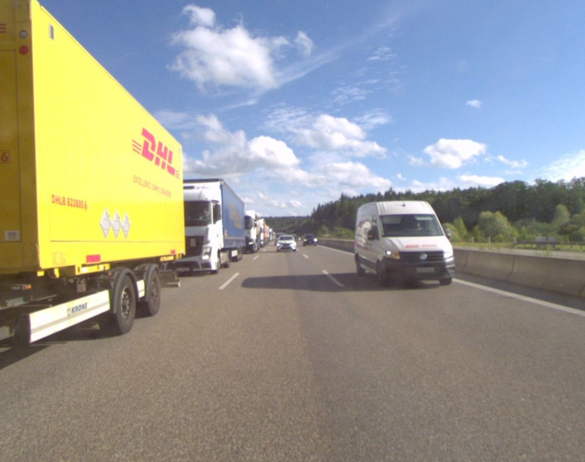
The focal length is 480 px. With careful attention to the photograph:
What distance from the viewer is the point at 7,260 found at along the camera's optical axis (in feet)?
15.6

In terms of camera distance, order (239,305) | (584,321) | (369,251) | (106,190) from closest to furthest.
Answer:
(106,190)
(584,321)
(239,305)
(369,251)

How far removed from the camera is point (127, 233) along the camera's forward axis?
781 cm

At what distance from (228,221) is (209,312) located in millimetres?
12813

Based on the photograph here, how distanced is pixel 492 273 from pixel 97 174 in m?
13.0

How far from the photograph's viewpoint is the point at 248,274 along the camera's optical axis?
20286mm

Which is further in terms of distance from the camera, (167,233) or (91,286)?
(167,233)

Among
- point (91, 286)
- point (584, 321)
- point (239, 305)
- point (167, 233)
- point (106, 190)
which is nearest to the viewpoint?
point (106, 190)

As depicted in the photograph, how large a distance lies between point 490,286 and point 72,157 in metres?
12.1

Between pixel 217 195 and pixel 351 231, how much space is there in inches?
228

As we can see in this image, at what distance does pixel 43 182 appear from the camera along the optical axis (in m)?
5.08

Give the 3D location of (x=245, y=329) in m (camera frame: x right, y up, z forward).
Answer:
(-0.86, -1.77, 8.59)

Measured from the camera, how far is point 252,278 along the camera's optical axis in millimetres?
18314

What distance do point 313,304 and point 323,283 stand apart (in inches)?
184

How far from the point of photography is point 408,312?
9989 mm

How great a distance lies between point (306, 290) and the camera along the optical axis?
46.7 ft

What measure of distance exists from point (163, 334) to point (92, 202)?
2.90 m

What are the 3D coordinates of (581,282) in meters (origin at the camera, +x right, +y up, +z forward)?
(6.46, -1.17, 11.08)

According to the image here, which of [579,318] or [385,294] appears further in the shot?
[385,294]

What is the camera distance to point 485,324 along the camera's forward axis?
8606 mm

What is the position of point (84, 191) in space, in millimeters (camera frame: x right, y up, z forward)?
(-2693, 507, 6146)

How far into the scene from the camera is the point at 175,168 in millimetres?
11775

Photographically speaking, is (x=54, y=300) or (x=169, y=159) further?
(x=169, y=159)
